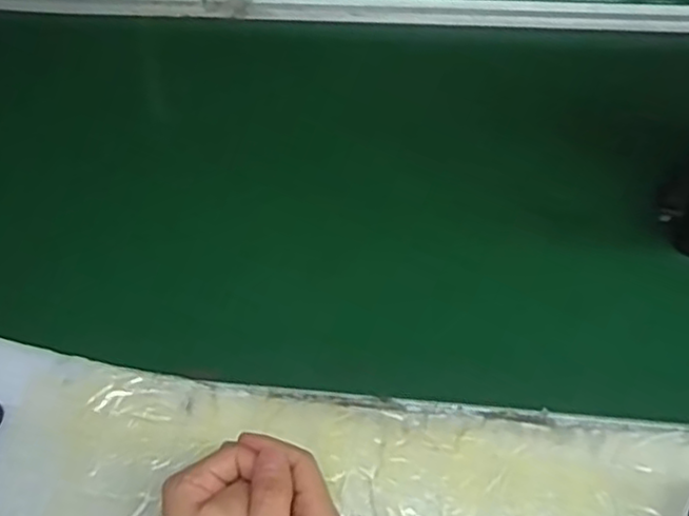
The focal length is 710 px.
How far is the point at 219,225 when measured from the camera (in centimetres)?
81.1

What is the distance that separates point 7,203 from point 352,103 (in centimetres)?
38.8

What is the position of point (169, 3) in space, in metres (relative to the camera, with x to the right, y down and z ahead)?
(-0.191, -0.276, 0.743)

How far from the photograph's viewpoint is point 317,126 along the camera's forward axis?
2.644 ft

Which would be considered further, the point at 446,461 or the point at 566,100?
the point at 566,100

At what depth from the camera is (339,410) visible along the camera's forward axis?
0.522 metres

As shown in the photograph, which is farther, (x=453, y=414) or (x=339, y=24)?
(x=339, y=24)

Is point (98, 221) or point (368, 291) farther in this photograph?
point (368, 291)

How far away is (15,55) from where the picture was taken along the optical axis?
0.668 meters

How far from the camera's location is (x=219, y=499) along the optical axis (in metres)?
0.407

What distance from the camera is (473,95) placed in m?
0.801

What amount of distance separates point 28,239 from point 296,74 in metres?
0.340

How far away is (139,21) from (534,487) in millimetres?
567

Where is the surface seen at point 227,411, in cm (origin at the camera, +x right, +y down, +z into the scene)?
(-8.7, 11.1, 51.4)

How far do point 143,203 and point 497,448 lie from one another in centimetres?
45.5

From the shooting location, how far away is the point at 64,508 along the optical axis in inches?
18.50

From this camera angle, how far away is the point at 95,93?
2.333 feet

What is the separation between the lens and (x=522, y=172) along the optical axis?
2.601ft

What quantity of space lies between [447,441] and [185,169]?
1.402 ft

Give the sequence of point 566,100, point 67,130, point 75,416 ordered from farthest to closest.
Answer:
1. point 566,100
2. point 67,130
3. point 75,416

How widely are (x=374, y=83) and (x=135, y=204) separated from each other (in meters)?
0.297

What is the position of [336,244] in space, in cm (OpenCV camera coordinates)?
(-1.3, -1.6, 83.9)

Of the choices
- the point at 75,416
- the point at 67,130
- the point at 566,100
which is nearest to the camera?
the point at 75,416
